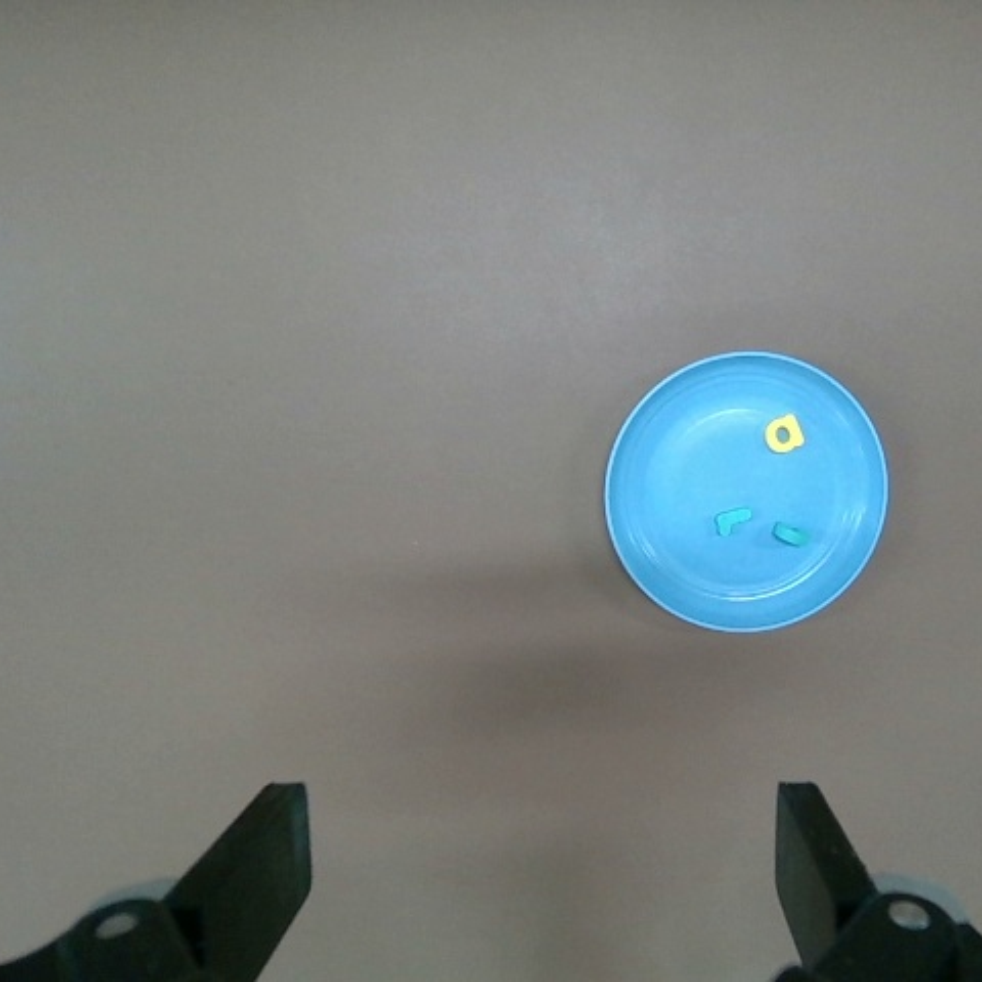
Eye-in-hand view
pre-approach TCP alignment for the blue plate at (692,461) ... 7.8 cm to the right, then 5.4 cm up
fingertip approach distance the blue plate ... 40.6 cm
